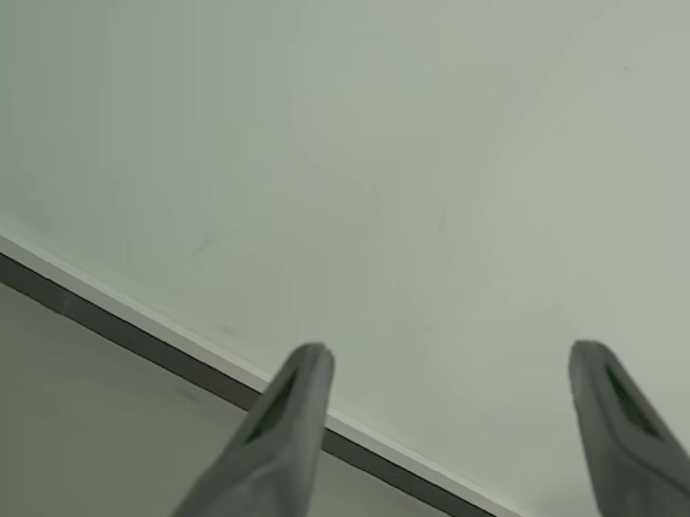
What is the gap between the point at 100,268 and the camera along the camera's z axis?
0.735m

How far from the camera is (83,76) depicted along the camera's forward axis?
0.641m

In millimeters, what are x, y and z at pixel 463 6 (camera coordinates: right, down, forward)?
(111, -233, 554)

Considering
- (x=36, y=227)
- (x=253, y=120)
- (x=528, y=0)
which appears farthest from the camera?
(x=36, y=227)

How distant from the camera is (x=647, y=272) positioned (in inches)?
24.78

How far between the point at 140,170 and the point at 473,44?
1.218 feet

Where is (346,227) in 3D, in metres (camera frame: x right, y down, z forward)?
(0.004, -0.033, 0.665)

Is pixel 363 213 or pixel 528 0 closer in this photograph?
pixel 528 0

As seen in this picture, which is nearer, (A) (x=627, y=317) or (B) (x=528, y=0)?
(B) (x=528, y=0)

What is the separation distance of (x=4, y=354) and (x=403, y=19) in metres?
0.550

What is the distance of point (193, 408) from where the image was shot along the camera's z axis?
75.7 cm

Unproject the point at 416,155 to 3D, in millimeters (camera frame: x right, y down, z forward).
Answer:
(76, -106, 619)

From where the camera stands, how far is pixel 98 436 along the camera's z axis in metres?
0.665

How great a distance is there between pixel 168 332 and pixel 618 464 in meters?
0.723

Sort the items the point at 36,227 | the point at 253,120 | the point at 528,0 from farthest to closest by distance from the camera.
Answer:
the point at 36,227, the point at 253,120, the point at 528,0

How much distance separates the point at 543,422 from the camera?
73.9cm

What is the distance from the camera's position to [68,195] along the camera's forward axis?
700 mm

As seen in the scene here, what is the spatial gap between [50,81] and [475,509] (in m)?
0.744

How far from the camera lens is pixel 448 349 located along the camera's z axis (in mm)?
713

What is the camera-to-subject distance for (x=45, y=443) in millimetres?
627

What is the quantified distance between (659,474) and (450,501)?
0.822 metres

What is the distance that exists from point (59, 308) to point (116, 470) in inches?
8.90

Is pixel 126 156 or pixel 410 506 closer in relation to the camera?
pixel 126 156
